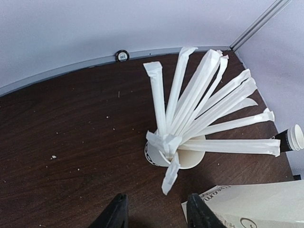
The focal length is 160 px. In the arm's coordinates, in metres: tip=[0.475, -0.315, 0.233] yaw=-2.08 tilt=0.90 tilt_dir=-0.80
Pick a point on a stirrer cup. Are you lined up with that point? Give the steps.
Stirrer cup: at (190, 157)
Going straight down, the gripper lands at: (118, 190)
Offset right in the image ~ 0.105 m
Offset up in the image ~ 0.058 m
Image right, in the arm's axes = (cos(yaw), sin(yaw)) = (cos(-2.08), sin(-2.08)) = (-0.487, -0.873)
Image up, in the arm's axes = (-sin(yaw), cos(yaw)) = (0.873, -0.487)
Move = offset right * image right + offset up * image up = 0.105 * (-0.487, -0.873) + 0.058 * (0.873, -0.487) = (-0.001, -0.120) m
Target = tip + move = (0.475, -0.315) + (-0.001, -0.120) = (0.474, -0.435) m
Distance to move = sqrt((-0.001)**2 + (-0.120)**2) = 0.120 m
Lined up (within 0.02 m)? 0.120 >= 0.02, so no
